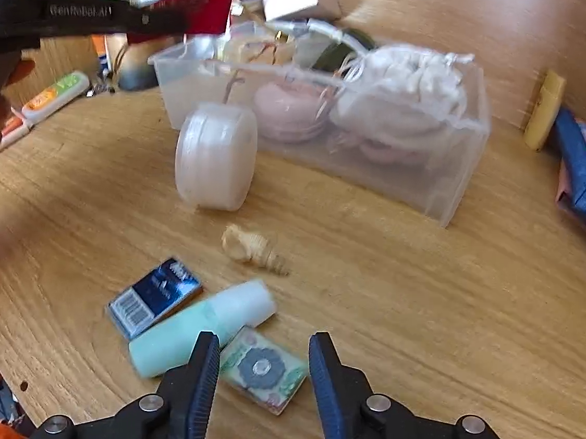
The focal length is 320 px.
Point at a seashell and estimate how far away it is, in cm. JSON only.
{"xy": [251, 246], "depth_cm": 16.9}
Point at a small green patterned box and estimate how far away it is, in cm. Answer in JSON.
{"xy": [264, 371], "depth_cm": 13.2}
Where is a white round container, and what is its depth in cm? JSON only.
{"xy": [215, 158], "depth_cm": 15.3}
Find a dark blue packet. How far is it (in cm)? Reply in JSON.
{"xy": [155, 298], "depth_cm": 15.7}
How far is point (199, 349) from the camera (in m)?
0.104
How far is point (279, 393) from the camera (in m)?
0.126
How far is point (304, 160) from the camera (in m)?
0.226
